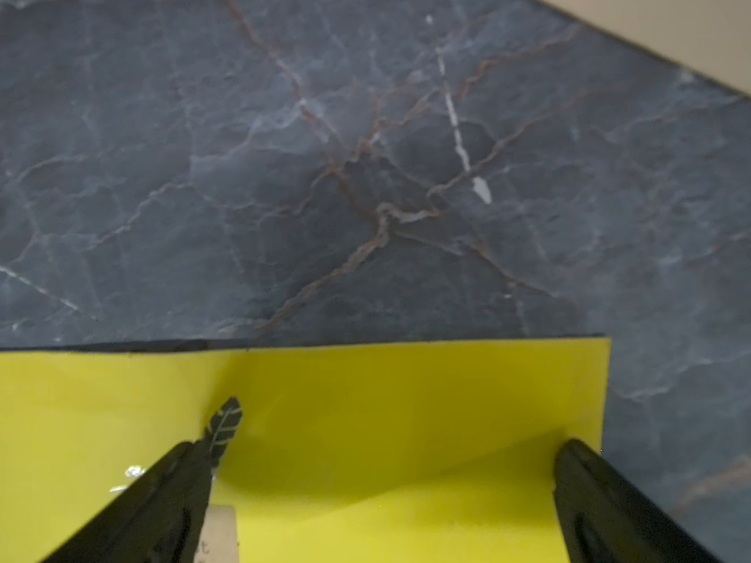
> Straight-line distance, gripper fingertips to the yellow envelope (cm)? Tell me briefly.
Straight-line range from the fingertips to the yellow envelope: 0.6 cm.
